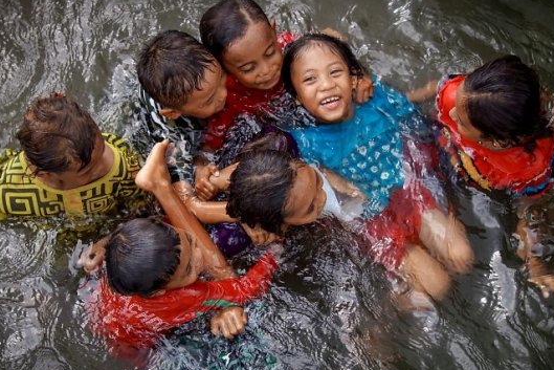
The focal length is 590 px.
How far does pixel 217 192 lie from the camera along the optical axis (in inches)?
125

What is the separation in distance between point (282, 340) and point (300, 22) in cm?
218

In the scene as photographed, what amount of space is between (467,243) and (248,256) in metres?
1.18

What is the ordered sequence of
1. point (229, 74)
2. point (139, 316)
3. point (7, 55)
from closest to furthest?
1. point (139, 316)
2. point (229, 74)
3. point (7, 55)

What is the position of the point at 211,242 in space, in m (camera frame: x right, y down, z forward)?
(-0.33, 0.29, 2.93)

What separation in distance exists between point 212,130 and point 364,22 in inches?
56.3

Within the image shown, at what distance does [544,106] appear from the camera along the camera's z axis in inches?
120

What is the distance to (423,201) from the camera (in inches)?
128

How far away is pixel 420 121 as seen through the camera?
11.1 feet

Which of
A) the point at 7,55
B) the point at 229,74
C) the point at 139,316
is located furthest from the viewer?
the point at 7,55

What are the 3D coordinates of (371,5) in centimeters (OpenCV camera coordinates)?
(64, -121, 408)

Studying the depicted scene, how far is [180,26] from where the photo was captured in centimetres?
412

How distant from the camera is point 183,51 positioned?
9.23 feet

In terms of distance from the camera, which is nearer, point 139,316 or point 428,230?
point 139,316

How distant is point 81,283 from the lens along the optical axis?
319 cm

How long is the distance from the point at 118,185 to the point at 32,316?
0.89 meters

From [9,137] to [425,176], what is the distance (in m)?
2.57

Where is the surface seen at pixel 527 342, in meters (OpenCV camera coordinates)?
(1.24, 0.78, 2.95)

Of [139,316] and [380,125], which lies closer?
[139,316]

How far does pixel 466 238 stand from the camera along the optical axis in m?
3.24

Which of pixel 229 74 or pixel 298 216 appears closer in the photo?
pixel 298 216

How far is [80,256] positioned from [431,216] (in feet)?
6.37

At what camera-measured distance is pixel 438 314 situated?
3.05 metres
